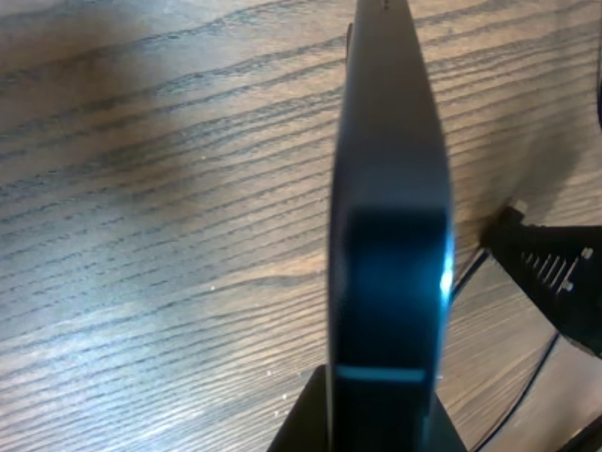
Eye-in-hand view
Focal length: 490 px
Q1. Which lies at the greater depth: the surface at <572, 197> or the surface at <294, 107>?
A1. The surface at <572, 197>

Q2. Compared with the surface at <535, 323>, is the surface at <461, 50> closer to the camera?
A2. Yep

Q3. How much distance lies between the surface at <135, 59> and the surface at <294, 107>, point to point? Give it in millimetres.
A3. About 64 mm

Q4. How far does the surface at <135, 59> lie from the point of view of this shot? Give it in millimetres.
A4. About 166 mm

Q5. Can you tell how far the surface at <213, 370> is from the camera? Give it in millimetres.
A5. About 233 mm

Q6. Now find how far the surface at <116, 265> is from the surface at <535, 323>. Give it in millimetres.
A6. About 341 mm

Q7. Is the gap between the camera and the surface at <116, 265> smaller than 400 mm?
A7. Yep

